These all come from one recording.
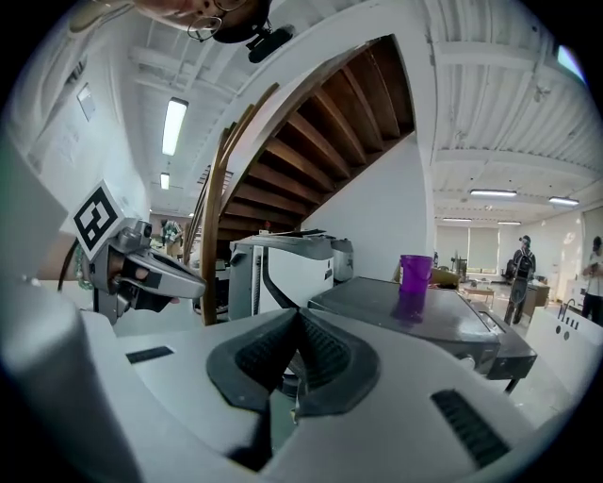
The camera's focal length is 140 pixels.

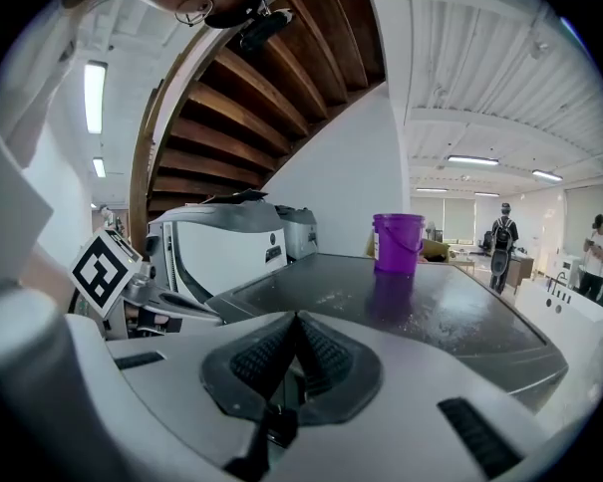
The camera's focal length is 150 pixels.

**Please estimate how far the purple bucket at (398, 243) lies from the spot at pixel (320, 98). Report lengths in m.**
1.56

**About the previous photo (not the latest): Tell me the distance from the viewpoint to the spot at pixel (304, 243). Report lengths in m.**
0.78

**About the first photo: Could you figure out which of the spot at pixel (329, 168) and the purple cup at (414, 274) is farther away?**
spot at pixel (329, 168)

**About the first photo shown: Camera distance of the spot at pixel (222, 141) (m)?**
1.35

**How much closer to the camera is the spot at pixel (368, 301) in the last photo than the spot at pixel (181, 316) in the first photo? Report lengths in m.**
1.12

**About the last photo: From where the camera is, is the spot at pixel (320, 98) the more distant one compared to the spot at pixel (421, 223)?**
Yes.

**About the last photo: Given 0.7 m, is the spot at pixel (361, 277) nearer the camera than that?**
Yes.

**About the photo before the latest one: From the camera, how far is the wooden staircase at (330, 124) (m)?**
1.05

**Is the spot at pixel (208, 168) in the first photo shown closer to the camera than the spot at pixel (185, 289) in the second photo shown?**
No.

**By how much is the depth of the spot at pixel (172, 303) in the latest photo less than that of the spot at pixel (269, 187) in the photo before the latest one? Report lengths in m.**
1.36

